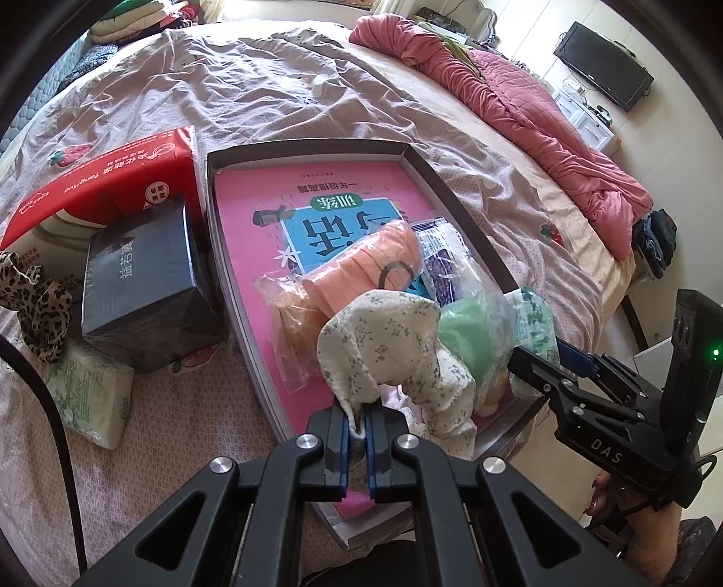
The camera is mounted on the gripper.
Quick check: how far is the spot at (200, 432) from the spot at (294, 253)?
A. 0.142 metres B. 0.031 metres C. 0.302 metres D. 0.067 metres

A. 0.142 metres

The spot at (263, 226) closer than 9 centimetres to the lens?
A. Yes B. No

B. No

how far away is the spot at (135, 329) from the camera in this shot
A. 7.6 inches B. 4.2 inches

B. 4.2 inches

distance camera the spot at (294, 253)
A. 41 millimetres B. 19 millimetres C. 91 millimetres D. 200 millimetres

D. 200 millimetres

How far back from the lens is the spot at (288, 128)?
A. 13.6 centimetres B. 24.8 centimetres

B. 24.8 centimetres

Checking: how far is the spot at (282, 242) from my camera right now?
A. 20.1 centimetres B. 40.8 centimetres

A. 20.1 centimetres

